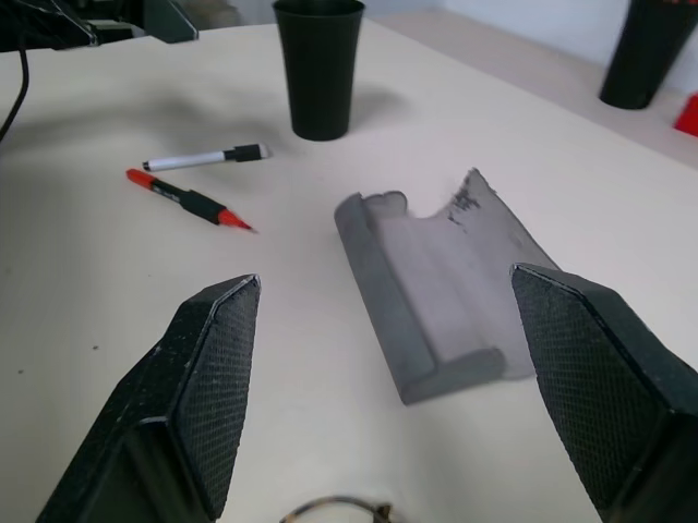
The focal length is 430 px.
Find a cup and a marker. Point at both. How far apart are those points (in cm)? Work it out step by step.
Cup: at (316, 60), depth ~ 36.8 cm
Marker: at (245, 153), depth ~ 39.0 cm
Gap across the image ~ 9.9 cm
Depth gap = 39.0 - 36.8 = 2.2 cm
Straight-line distance = sqrt(gap across the image**2 + depth gap**2) = sqrt(9.9**2 + 2.2**2) = 10.1 cm
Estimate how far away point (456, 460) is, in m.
0.197
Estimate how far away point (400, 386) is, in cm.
21.9
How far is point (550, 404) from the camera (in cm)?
8.4
